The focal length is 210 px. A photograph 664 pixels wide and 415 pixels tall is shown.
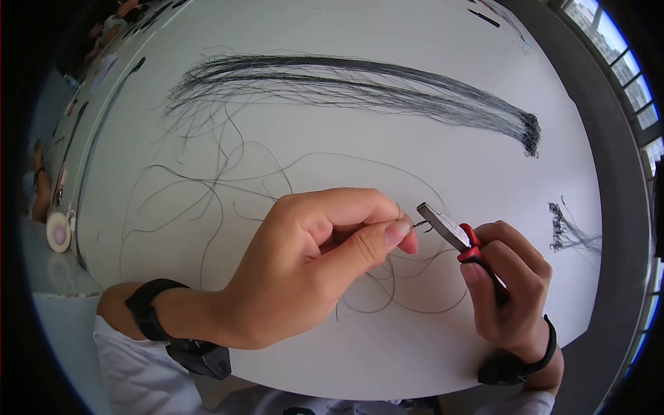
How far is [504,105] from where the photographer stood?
0.686 ft

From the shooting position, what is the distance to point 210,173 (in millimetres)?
172

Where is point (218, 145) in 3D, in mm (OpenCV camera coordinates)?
(-126, -64, 177)

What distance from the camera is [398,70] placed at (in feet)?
0.67

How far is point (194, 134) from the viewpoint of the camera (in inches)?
6.96

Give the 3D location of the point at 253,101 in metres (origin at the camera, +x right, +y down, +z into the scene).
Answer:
(-0.098, -0.114, 0.187)

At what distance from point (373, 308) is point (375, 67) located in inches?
9.70

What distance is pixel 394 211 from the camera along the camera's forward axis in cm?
10.7

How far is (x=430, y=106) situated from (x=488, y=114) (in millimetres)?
88

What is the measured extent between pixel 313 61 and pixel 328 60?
17 mm

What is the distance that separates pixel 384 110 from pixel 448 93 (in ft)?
0.30

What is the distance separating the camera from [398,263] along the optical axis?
6.68 inches

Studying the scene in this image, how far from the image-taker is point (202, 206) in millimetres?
167

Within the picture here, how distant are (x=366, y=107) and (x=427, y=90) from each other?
81mm

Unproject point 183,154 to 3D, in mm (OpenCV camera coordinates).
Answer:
(-174, -59, 173)

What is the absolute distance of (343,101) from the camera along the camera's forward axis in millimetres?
191

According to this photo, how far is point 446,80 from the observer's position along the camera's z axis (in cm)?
20.7

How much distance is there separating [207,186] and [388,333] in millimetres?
212
